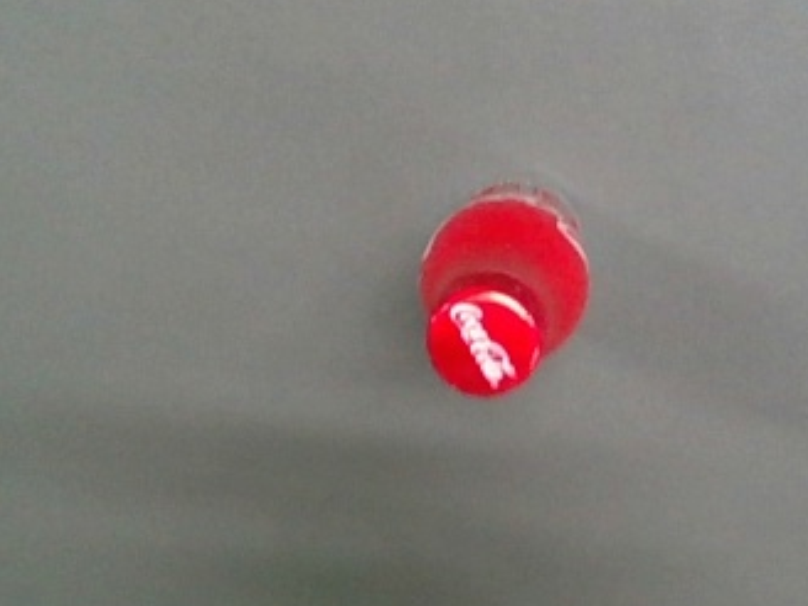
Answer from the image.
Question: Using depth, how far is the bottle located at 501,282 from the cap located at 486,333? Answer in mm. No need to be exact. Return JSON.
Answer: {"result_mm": 15}

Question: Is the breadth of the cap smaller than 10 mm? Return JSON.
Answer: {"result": false}

